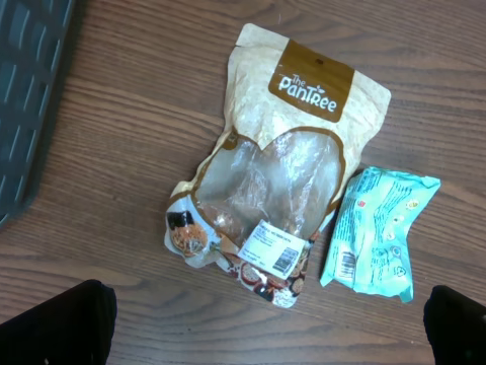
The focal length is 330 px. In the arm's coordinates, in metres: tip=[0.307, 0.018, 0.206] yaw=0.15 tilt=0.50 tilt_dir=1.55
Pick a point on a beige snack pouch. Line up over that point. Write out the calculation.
Beige snack pouch: at (249, 213)
Spot straight below the gripper: (245, 231)
Offset right in the image ≈ 0.002 m
Offset up in the image ≈ 0.016 m
Image right, in the arm's axes = (cos(yaw), sin(yaw)) = (cos(0.15), sin(0.15)) = (0.989, 0.149)
Image up, in the arm's axes = (-sin(yaw), cos(yaw)) = (-0.149, 0.989)
Move = offset right · image right + offset up · image up = 0.002 · (0.989, 0.149) + 0.016 · (-0.149, 0.989) = (0.000, 0.016) m
Goal = tip + move = (0.307, 0.018) + (0.000, 0.016) = (0.307, 0.034) m
Length of the move = √(0.000² + 0.016²) = 0.016 m
Lined up to begin with (within 0.02 m)? 0.016 < 0.02, so yes
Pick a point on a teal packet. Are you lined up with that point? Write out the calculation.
Teal packet: at (389, 196)
Spot straight below the gripper: (245, 231)
Offset right in the image ≈ 0.123 m
Offset up in the image ≈ 0.031 m
Image right, in the arm's axes = (cos(yaw), sin(yaw)) = (cos(0.15), sin(0.15)) = (0.989, 0.149)
Image up, in the arm's axes = (-sin(yaw), cos(yaw)) = (-0.149, 0.989)
Move = offset right · image right + offset up · image up = 0.123 · (0.989, 0.149) + 0.031 · (-0.149, 0.989) = (0.117, 0.049) m
Goal = tip + move = (0.307, 0.018) + (0.117, 0.049) = (0.424, 0.067) m
Length of the move = √(0.117² + 0.049²) = 0.127 m
Lined up (within 0.02 m)? 0.127 ≥ 0.02, so no
